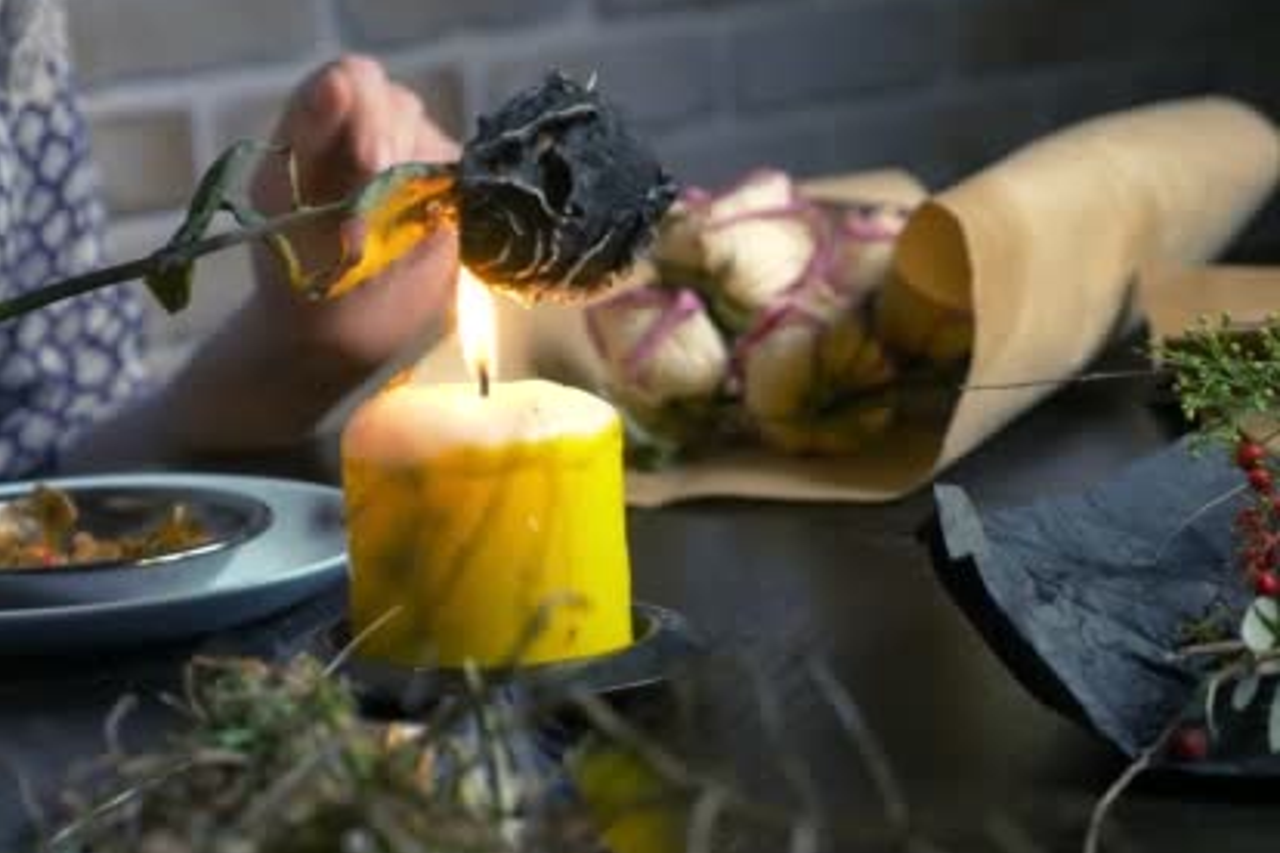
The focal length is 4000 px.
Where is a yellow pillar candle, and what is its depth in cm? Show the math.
Position in the image: (486, 523)
Endpoints: (360, 409), (619, 647)
Size in pixels = √((619 - 360)² + (647 - 409)²) = 352 px
Real size ≈ 11.1 cm
Depth = focal length × real size / size in pixels = 4000 × 11.1 / 352 = 126.1 cm
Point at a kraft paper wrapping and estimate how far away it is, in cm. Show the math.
Position in the image: (984, 267)
Endpoints: (415, 378), (1275, 156)
Size in pixels = √((1275 - 415)² + (378 - 156)²) = 888 px
Real size ≈ 38.8 cm
Depth = focal length × real size / size in pixels = 4000 × 38.8 / 888 = 174.8 cm
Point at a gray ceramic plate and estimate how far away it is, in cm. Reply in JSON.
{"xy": [97, 628], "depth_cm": 134.2}
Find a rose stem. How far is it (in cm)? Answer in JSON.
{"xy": [119, 273], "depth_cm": 123.3}
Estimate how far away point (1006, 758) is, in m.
1.179
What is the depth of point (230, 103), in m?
2.478
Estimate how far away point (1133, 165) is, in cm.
186.3
